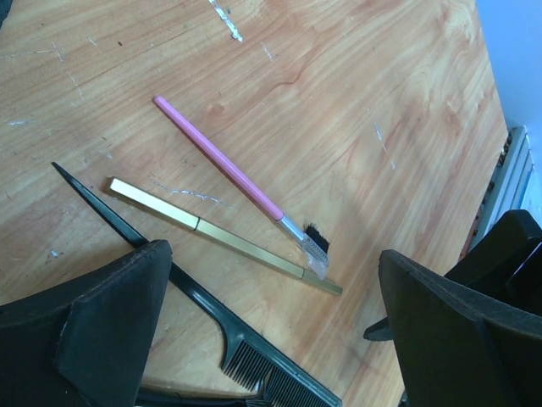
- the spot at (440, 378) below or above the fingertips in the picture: below
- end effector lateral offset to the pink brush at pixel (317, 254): right by 2.5 cm
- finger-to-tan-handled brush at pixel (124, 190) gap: 6.3 cm
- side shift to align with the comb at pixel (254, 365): left by 0.9 cm
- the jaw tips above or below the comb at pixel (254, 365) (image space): above
